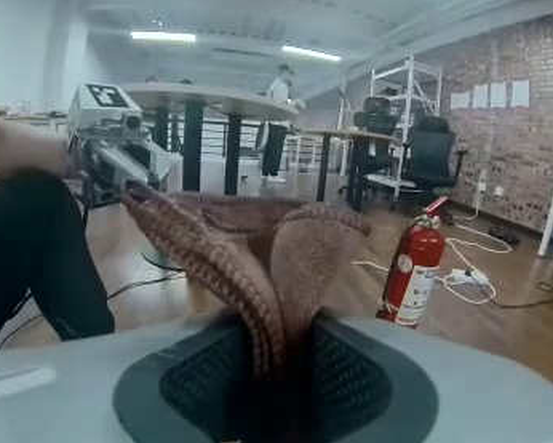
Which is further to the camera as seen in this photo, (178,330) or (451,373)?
(178,330)

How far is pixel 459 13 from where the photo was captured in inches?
76.40

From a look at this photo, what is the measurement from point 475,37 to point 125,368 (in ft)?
13.206

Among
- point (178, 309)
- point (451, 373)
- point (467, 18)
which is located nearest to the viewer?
point (451, 373)

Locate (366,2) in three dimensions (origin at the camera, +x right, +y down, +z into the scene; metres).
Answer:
(1.328, -3.220, 2.599)

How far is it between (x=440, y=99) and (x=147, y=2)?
486.9 cm

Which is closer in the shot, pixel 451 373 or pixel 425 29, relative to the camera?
pixel 451 373

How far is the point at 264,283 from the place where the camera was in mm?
90

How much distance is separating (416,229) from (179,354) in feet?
2.030

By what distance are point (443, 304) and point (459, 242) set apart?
1.022m

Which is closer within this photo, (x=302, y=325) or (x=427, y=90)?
(x=302, y=325)

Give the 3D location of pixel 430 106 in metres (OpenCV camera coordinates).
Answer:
(2.272, -1.657, 2.918)

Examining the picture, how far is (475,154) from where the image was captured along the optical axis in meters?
2.361

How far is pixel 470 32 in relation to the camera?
6.647 feet

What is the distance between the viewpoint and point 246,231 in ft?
0.329

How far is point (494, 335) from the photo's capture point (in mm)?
622

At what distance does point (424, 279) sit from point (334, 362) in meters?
0.595

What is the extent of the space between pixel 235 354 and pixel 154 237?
0.056m

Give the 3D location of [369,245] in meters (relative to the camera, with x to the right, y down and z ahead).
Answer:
(0.577, 0.155, 1.440)

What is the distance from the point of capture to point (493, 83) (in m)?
1.970

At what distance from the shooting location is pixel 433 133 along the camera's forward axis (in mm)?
2285

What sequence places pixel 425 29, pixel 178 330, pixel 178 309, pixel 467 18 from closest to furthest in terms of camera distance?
pixel 178 330 → pixel 178 309 → pixel 467 18 → pixel 425 29

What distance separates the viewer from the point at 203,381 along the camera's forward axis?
77 millimetres
